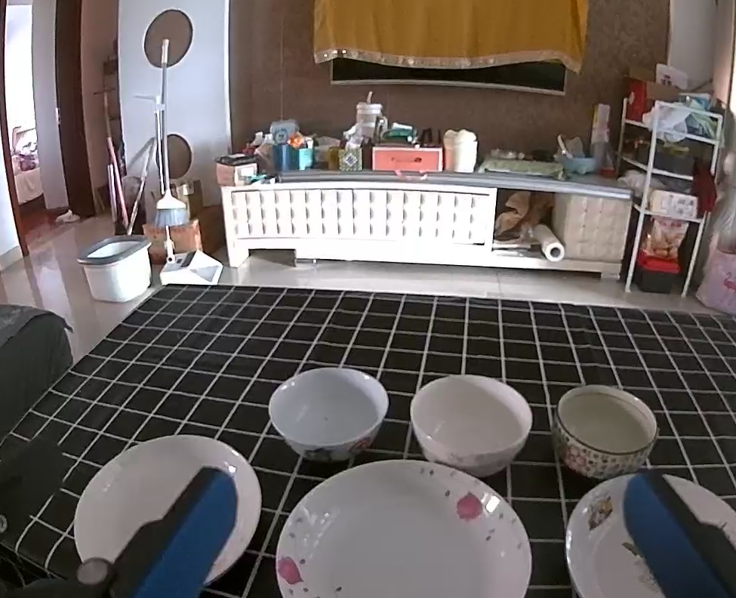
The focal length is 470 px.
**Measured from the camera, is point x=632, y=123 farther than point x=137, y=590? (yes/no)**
yes

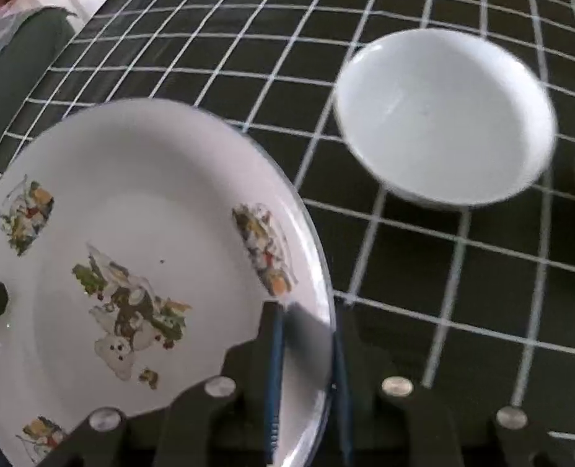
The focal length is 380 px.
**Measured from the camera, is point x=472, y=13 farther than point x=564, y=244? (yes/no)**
yes

